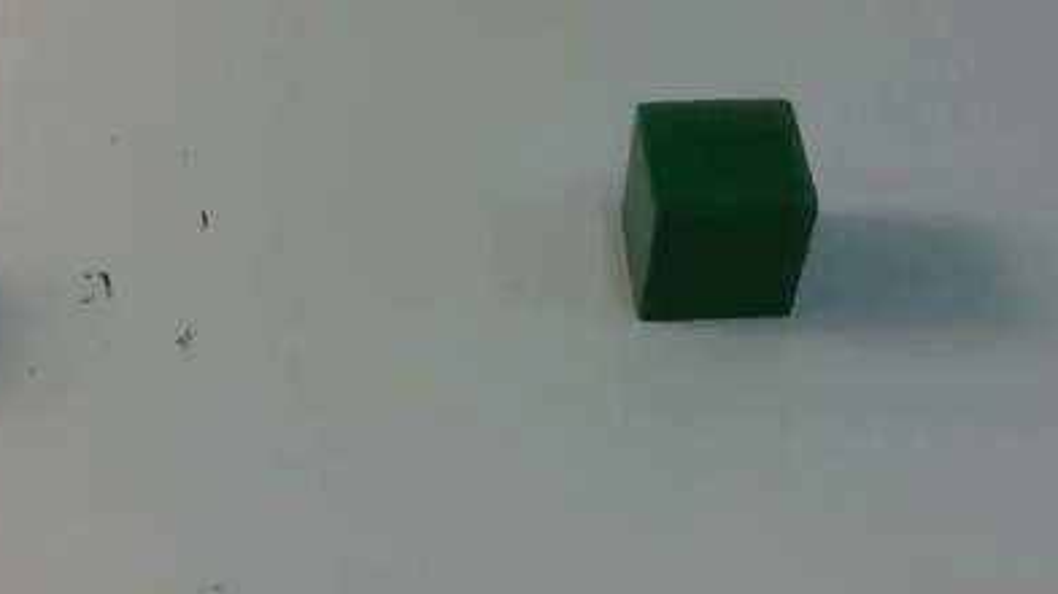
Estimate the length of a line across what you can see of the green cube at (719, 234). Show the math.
Real size: about 6.7 cm
Edges: (715, 101), (722, 317)
Apparent size = sqrt((722 - 715)^2 + (317 - 101)^2) = 216 px
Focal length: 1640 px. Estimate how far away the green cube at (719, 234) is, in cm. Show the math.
Distance from the camera = focal length * real size / apparent size = 1640 * 6.7 / 216 = 50.9 cm
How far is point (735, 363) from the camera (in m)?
0.509
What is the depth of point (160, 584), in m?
0.458
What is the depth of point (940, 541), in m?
0.465
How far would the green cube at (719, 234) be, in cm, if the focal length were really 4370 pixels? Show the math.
Distance from the camera = focal length * real size / apparent size = 4370 * 6.7 / 216 = 135.6 cm
